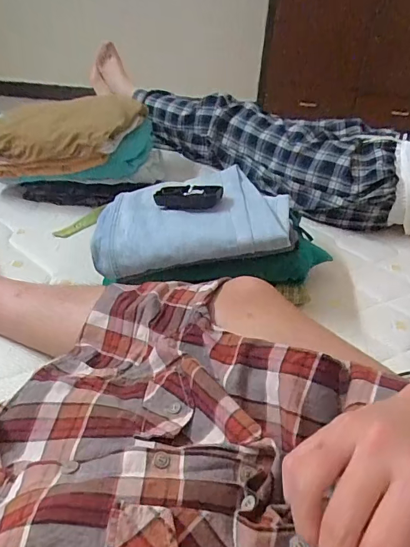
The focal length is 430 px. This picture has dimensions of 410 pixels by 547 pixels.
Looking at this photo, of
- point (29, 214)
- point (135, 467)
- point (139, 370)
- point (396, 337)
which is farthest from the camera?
point (29, 214)

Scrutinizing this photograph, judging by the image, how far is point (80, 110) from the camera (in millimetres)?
949

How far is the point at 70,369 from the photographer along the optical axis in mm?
482

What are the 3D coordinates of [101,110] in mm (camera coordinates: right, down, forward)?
(-235, -370, 975)

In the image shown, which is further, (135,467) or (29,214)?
(29,214)

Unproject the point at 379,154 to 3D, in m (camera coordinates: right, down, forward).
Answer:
(0.387, -0.262, 0.948)

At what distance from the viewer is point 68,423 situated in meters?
0.393

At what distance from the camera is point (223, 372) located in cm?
42.0

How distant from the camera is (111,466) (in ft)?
1.087

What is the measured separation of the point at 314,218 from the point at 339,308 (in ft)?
0.998

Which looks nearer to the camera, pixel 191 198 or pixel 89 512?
pixel 89 512

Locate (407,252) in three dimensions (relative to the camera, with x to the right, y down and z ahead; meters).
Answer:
(0.421, -0.043, 0.890)

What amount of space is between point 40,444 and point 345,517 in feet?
0.878

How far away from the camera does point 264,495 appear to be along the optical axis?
32.2 centimetres

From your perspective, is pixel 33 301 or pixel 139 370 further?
pixel 33 301

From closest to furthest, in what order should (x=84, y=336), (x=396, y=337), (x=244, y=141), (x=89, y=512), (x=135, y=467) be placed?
(x=89, y=512)
(x=135, y=467)
(x=84, y=336)
(x=396, y=337)
(x=244, y=141)

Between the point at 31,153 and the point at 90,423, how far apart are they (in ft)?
2.313

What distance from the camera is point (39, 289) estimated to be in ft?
2.081

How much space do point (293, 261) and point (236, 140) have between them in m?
0.516

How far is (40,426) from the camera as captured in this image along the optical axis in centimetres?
39.0

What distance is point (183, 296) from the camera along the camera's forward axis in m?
0.530

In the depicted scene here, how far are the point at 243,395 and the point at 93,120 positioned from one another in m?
0.785

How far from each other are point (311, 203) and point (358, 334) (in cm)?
36.0
